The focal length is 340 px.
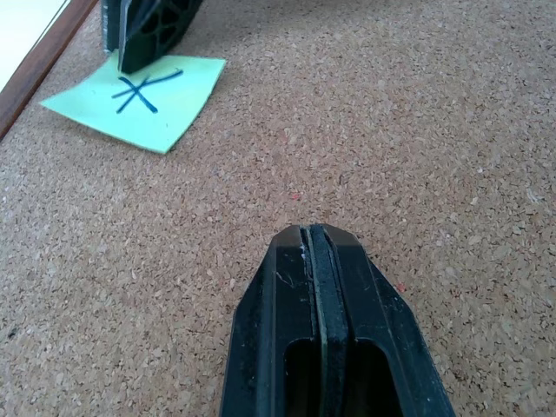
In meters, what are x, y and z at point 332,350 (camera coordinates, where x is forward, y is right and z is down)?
(0.059, 0.010, 0.024)

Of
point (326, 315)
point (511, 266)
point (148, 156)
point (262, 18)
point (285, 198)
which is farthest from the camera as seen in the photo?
point (262, 18)

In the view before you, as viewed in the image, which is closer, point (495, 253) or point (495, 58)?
point (495, 253)

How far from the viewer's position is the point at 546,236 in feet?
0.327

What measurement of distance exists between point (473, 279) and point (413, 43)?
10.9cm

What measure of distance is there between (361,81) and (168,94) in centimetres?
8.8

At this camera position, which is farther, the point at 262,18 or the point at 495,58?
the point at 262,18

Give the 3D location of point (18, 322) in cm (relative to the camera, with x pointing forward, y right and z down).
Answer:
(11.3, -8.6, 3.7)

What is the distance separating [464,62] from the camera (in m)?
0.140

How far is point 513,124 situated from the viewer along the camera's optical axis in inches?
4.78

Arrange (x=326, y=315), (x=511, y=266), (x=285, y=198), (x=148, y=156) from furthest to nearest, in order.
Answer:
(x=148, y=156) → (x=285, y=198) → (x=511, y=266) → (x=326, y=315)

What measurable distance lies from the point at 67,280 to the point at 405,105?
141 mm

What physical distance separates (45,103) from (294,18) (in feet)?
0.432

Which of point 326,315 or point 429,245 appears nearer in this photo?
point 326,315

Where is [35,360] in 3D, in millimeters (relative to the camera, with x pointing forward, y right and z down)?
(106, -75, 47)

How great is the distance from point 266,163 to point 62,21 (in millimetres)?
181

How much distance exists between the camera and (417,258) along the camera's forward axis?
10.3 centimetres

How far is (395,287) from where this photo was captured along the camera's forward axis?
0.100 metres

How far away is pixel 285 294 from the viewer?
0.066m

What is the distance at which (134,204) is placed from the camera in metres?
0.131

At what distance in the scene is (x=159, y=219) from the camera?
4.94 inches

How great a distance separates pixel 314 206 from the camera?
0.118m
